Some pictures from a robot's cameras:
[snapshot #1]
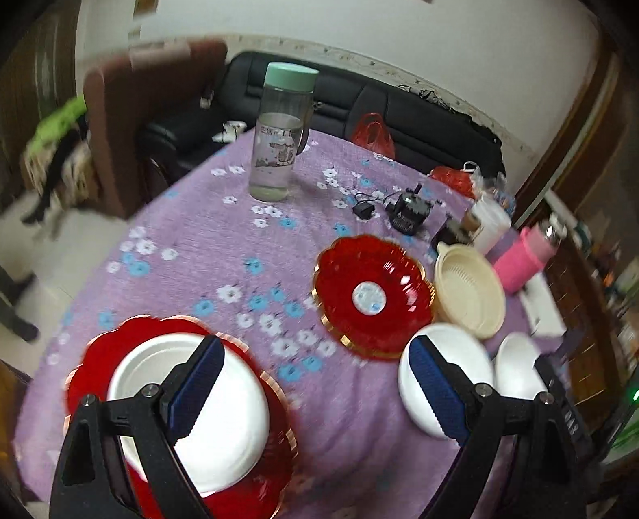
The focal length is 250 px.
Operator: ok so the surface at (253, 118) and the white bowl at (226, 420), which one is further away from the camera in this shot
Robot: the surface at (253, 118)
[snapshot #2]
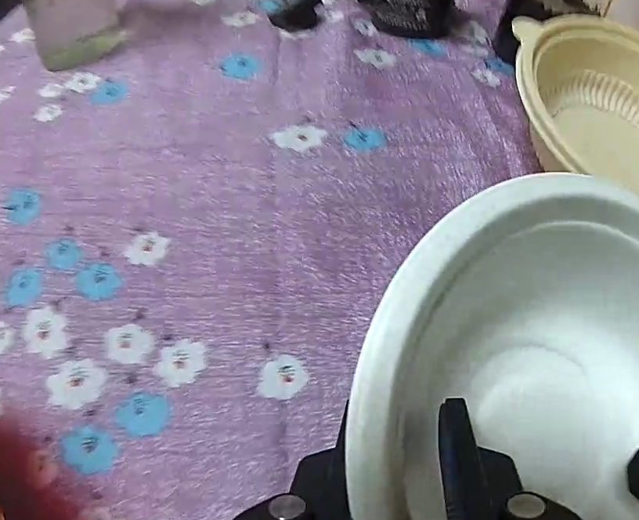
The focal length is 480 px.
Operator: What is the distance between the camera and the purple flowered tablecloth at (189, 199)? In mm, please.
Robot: 221 mm
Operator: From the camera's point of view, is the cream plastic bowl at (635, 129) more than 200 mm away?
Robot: yep
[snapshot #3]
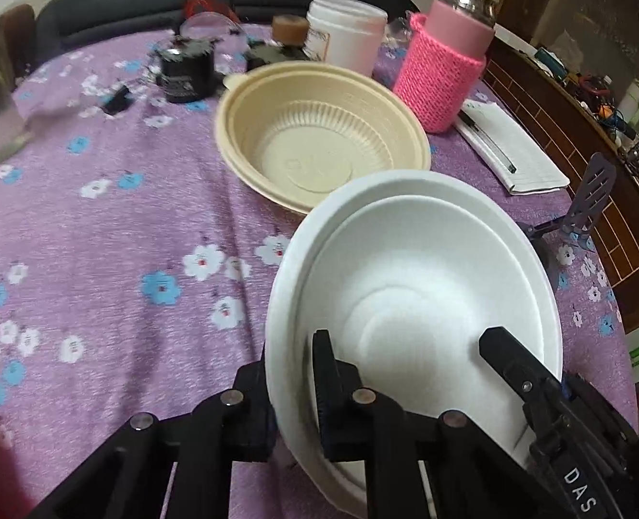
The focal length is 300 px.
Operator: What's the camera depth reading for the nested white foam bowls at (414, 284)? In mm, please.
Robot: 156 mm
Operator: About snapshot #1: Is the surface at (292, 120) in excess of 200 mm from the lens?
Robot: yep
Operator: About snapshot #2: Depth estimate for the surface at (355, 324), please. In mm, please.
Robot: 185 mm
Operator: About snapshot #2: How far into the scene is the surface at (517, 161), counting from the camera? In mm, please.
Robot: 234 mm
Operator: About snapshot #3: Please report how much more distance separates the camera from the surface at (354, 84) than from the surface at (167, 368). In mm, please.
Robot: 80 mm
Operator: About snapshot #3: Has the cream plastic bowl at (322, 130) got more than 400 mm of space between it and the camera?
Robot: nope
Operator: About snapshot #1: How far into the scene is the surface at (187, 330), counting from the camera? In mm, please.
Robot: 186 mm
